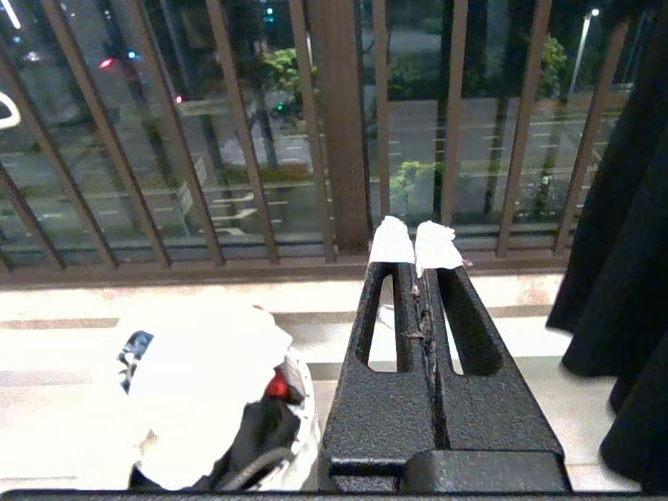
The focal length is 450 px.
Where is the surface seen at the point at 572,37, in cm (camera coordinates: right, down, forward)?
(39.1, -35.1, 70.6)

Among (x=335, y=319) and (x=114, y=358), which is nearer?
(x=114, y=358)

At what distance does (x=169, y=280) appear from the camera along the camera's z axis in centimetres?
113.0

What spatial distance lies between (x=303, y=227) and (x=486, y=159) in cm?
42.8

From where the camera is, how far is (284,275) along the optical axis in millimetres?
1087

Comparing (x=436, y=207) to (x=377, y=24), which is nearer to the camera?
(x=377, y=24)

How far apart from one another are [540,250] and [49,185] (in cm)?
108.1

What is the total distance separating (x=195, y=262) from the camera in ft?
3.636

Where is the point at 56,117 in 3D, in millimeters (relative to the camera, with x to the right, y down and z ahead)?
(-519, -250, 893)

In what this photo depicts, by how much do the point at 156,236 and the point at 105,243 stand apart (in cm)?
13.6

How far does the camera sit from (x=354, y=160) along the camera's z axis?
2.928ft

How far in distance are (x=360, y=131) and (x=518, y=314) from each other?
526 mm

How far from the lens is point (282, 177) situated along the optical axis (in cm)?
94.9

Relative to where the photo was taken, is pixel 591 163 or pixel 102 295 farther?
pixel 102 295

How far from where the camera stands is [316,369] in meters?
1.158

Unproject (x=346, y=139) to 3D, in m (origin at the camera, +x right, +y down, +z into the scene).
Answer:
(0.025, -0.211, 0.863)

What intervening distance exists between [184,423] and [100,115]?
1.898 ft

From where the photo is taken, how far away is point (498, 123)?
823mm

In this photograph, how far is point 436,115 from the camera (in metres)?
0.822

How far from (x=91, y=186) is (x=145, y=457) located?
1.908 feet

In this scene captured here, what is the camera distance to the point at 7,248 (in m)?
1.151
